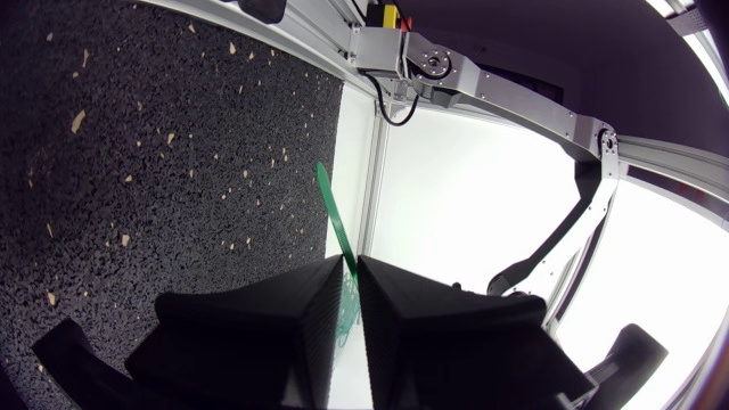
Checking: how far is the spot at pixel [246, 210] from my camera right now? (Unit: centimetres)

The spot at pixel [246, 210] has a depth from the camera of 19.3cm.

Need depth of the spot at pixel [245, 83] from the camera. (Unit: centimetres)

In camera coordinates, the spot at pixel [245, 83] has a depth of 15.8cm.

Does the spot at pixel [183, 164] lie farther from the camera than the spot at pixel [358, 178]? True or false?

False

